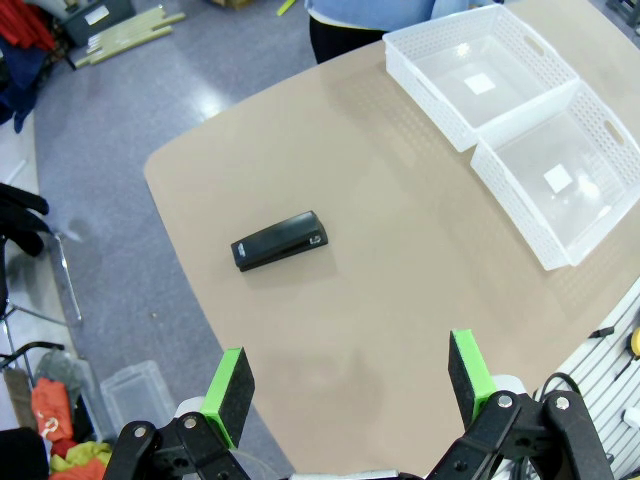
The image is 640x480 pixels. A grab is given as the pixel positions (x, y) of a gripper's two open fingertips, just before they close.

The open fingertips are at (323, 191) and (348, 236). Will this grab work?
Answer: No

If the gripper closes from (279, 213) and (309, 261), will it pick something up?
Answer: Yes

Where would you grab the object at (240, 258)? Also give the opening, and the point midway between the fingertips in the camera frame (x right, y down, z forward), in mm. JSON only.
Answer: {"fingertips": [[266, 221], [289, 268]], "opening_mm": 69, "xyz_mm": [-55, -1, 454]}

